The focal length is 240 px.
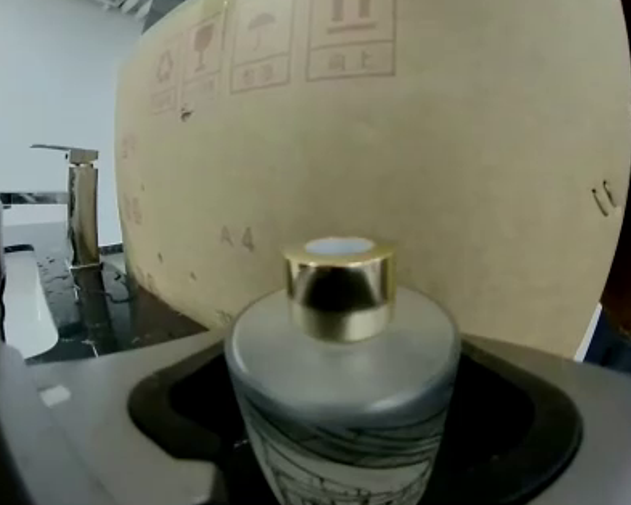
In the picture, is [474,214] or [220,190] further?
[220,190]

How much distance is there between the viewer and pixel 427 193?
10.8 cm

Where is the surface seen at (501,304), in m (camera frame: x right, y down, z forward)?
(0.100, 0.032, 0.110)

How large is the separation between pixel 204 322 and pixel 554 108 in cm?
31.3

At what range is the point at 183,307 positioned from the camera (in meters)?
0.26

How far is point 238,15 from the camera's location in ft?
0.39

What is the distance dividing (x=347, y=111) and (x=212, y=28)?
0.13 meters

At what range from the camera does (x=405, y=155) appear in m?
0.11

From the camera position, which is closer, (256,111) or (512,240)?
(512,240)

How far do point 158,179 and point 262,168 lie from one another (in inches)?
5.36

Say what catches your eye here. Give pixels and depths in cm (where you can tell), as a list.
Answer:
- gold cap (337, 288): 7.9 cm
- cardboard box (363, 113): 10.8 cm
- frosted glass bottle (341, 409)

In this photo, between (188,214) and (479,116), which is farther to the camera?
(188,214)

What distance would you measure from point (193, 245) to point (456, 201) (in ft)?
0.68

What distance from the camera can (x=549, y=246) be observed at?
8.9 cm

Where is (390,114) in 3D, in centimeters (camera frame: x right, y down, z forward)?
(3.6, -6.7, 10.2)

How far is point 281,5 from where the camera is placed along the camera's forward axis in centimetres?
10.3

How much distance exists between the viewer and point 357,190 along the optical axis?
0.12 m

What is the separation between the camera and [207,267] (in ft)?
0.68
